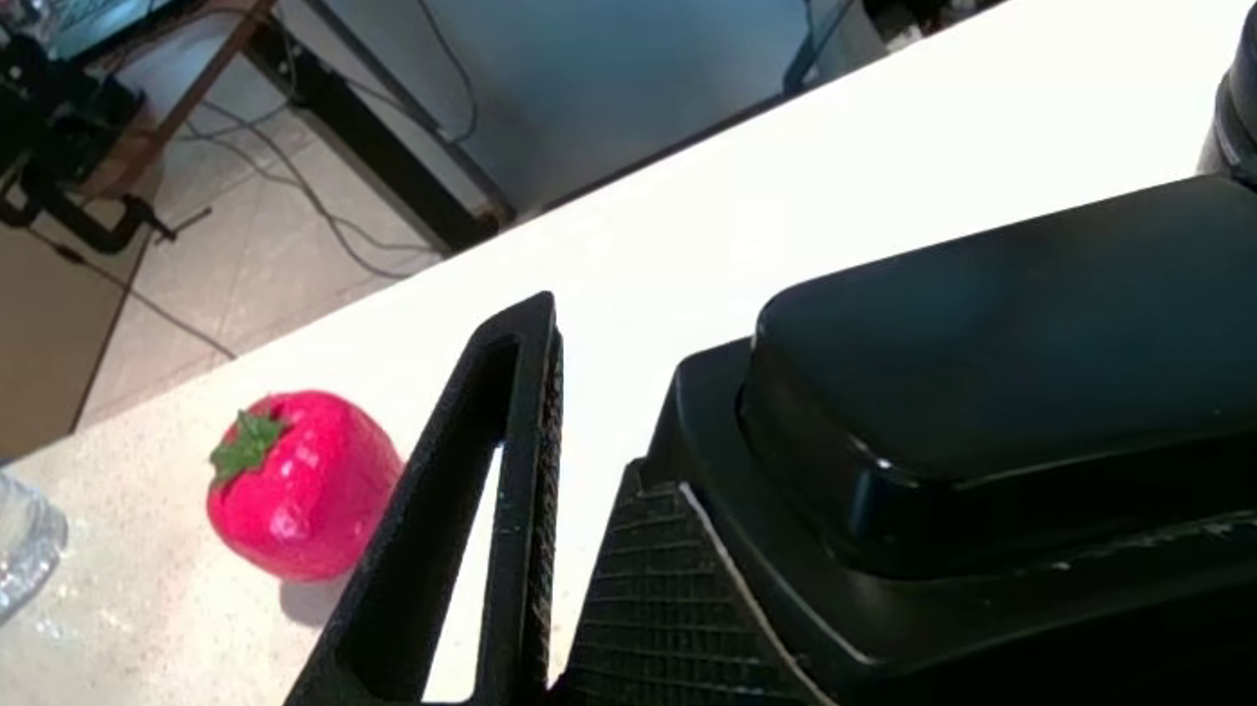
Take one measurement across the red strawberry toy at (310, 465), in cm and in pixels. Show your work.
Actual size ≈ 7.4 cm
Edges: (251, 564), (349, 401)
Size in the image = √((349 − 251)² + (564 − 401)²) = 190 px
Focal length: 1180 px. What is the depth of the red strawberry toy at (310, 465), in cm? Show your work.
Depth = focal length × actual size / size in the image = 1180 × 7.4 / 190 = 46.0 cm
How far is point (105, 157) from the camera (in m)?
1.14
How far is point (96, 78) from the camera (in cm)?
112.0
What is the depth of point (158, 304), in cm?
270.1
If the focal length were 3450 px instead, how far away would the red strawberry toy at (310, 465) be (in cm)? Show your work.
Depth = focal length × actual size / size in the image = 3450 × 7.4 / 190 = 134.4 cm
